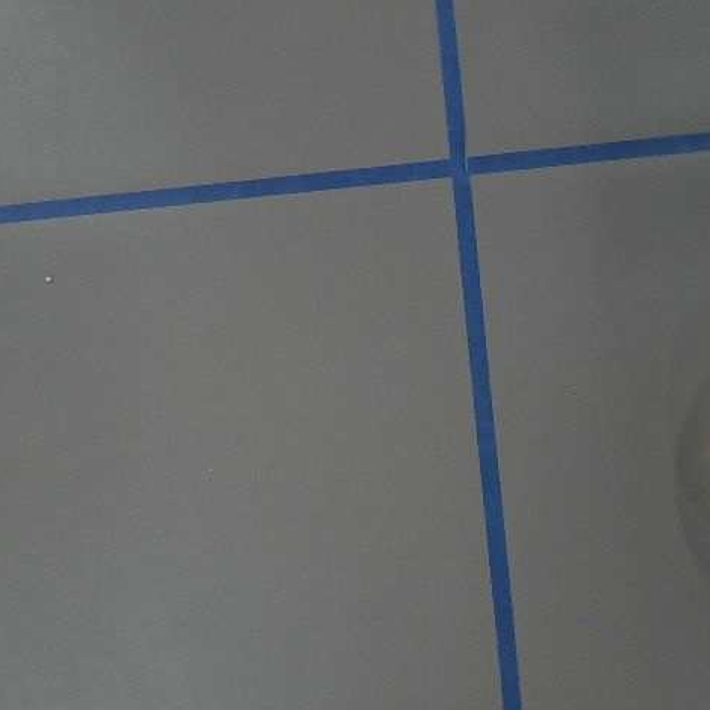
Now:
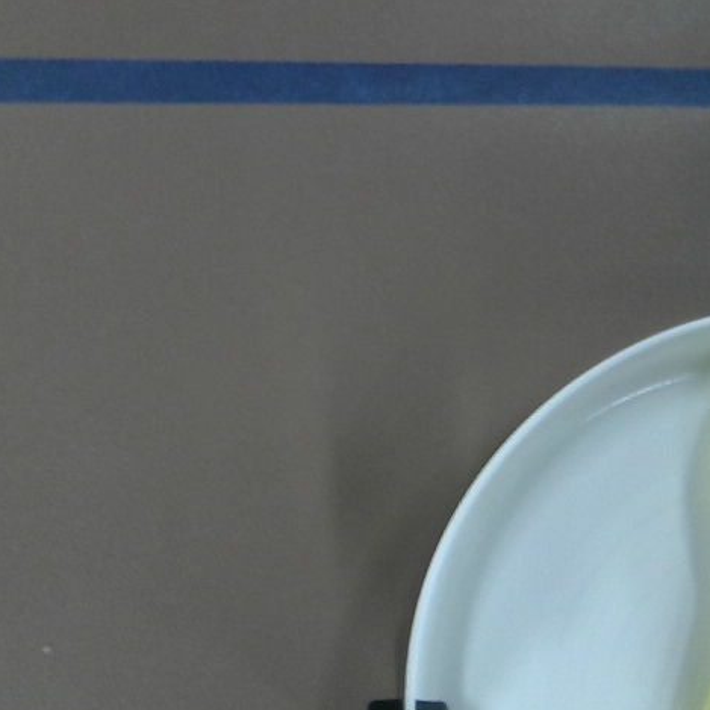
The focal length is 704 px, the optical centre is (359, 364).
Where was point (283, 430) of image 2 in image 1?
[659, 294]
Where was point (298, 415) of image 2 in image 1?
[665, 287]
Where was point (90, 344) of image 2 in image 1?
[577, 261]
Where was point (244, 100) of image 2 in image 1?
[634, 155]
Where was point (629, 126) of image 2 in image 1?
out of view
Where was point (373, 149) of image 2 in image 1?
[691, 170]
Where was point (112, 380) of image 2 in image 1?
[586, 276]
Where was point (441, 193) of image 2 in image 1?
out of view
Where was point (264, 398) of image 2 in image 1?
[650, 280]
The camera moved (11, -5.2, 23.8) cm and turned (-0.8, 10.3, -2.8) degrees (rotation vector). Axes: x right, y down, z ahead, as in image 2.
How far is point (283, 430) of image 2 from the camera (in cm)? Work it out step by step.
Same point in image 1: (659, 294)
Lens distortion: small
Corrected for the turn = (659, 294) rotated by (0.8, -10.3, 2.8) degrees = (522, 299)
Shift in x = 522 - 283 = 239 px
Pixels from centre = 522 - 359 = 163 px
Depth = (focal length × move right - pixels from centre × move ahead) / shift = (704 × 11 - 163 × 23.8) / 239 = (7744 - 3879.4) / 239 = 3864.6 / 239 = 16.2 cm
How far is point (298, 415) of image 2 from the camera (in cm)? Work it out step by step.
Same point in image 1: (665, 287)
Lens distortion: small
Corrected for the turn = (665, 287) rotated by (0.8, -10.3, 2.8) degrees = (528, 293)
Shift in x = 528 - 298 = 230 px
Pixels from centre = 528 - 359 = 169 px
Depth = (focal length × move right - pixels from centre × move ahead) / shift = (704 × 11 - 169 × 23.8) / 230 = (7744 - 4022.2) / 230 = 3721.8 / 230 = 16.2 cm
